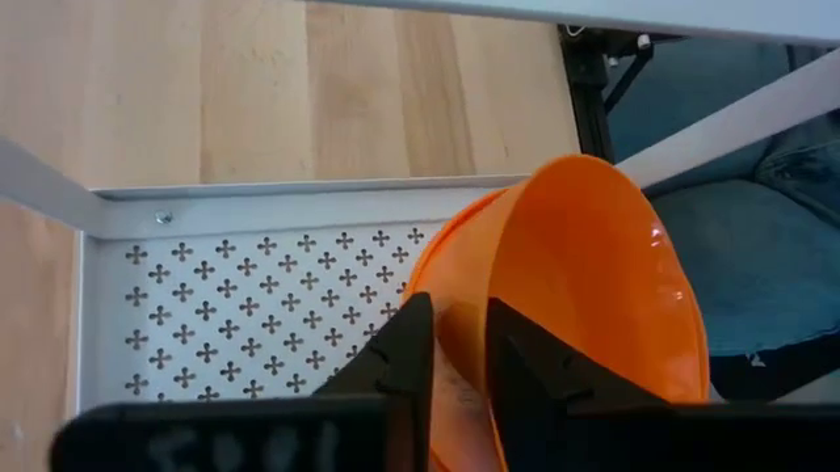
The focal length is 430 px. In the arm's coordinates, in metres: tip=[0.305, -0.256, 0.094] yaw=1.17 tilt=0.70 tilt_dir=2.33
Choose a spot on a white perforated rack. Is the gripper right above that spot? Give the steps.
White perforated rack: pixel (236, 283)
Spot straight below the gripper: (388, 333)
Offset right in the picture ≈ -0.062 m
Offset up in the picture ≈ 0.018 m
Picture right, in the arm's axes = (cos(yaw), sin(yaw)) = (cos(1.17), sin(1.17)) = (0.390, 0.921)
Picture up, in the arm's axes = (-sin(yaw), cos(yaw)) = (-0.921, 0.390)
Move = offset right · picture right + offset up · picture up = -0.062 · (0.390, 0.921) + 0.018 · (-0.921, 0.390) = (-0.041, -0.050) m
Goal = tip + move = (0.305, -0.256) + (-0.041, -0.050) = (0.264, -0.306) m
Distance to move = √((-0.041)² + (-0.050)²) = 0.065 m
Lined up (within 0.02 m)? 0.065 ≥ 0.02, so no
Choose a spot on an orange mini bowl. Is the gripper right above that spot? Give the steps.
Orange mini bowl: pixel (592, 302)
Spot straight below the gripper: (388, 333)
Offset right in the picture ≈ 0.066 m
Offset up in the picture ≈ 0.010 m
Picture right, in the arm's axes = (cos(yaw), sin(yaw)) = (cos(1.17), sin(1.17)) = (0.390, 0.921)
Picture up, in the arm's axes = (-sin(yaw), cos(yaw)) = (-0.921, 0.390)
Move = offset right · picture right + offset up · picture up = 0.066 · (0.390, 0.921) + 0.010 · (-0.921, 0.390) = (0.017, 0.065) m
Goal = tip + move = (0.305, -0.256) + (0.017, 0.065) = (0.322, -0.191) m
Distance to move = √(0.017² + 0.065²) = 0.067 m
Lined up (within 0.02 m)? 0.067 ≥ 0.02, so no
